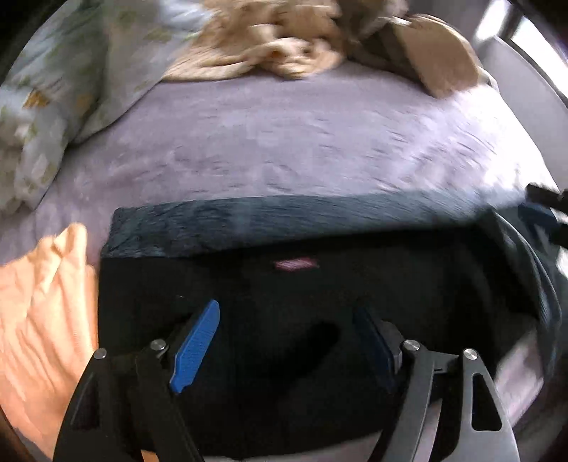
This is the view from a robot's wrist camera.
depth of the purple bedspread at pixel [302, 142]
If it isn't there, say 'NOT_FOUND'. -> 8.1 inches
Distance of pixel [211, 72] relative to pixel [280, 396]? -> 15.1 inches
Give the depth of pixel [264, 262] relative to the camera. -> 5.8 inches
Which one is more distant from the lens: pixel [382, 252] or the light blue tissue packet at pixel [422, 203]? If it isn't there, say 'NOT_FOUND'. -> NOT_FOUND
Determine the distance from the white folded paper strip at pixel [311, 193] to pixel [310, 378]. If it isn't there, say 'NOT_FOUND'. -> NOT_FOUND
